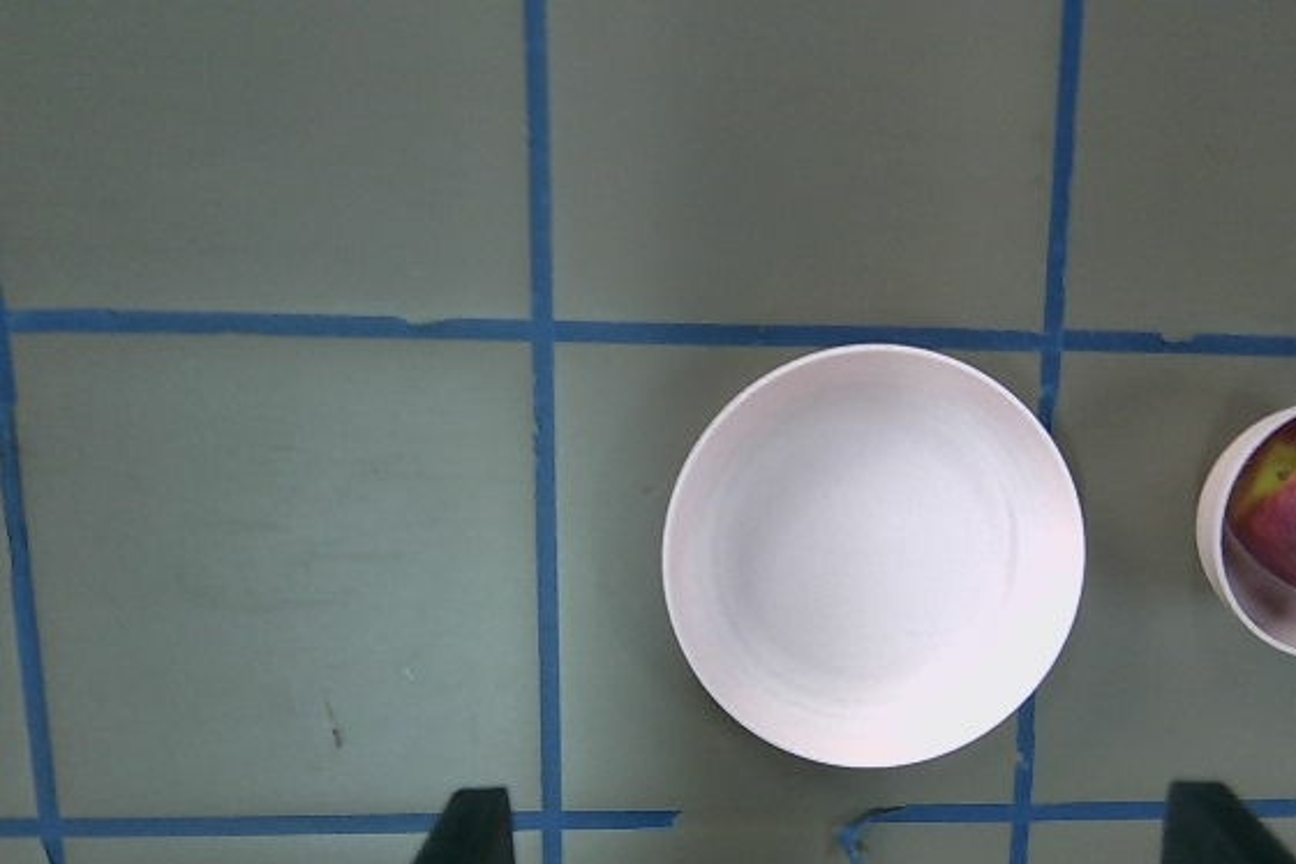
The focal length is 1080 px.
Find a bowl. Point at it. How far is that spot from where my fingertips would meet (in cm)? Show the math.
Where the fingertips would meet: at (835, 812), depth ≈ 15.9 cm
Bowl: at (874, 525), depth ≈ 51.9 cm
Ahead = object depth − fingertip depth = 51.9 − 15.9 = 36.0 cm
Right of the fingertips ≈ 4.4 cm
Down from the fingertips ≈ -5.1 cm
Total distance = √(ahead² + right² + down²) = √(36.0² + 4.4² + (-5.1)²) = 36.6 cm
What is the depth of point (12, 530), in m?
0.490
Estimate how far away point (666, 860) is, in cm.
54.6
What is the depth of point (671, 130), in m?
0.484
